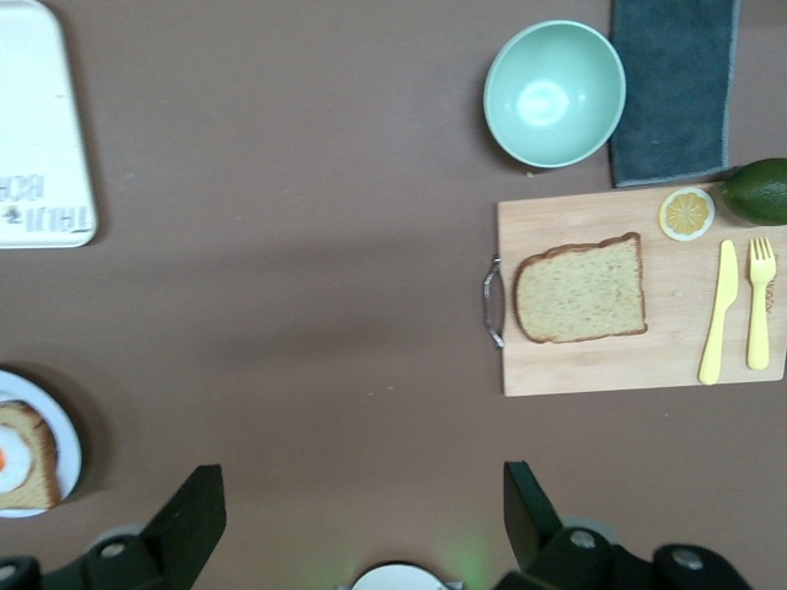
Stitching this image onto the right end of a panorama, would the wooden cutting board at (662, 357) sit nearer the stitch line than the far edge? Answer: No
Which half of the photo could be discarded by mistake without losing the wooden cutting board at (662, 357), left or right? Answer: Left
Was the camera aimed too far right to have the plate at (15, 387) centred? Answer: Yes
